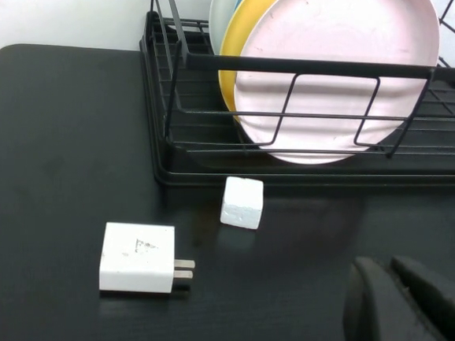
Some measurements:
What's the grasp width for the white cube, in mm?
34
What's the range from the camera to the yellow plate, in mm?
436
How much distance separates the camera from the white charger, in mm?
344
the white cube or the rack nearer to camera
white cube
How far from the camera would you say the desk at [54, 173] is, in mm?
448
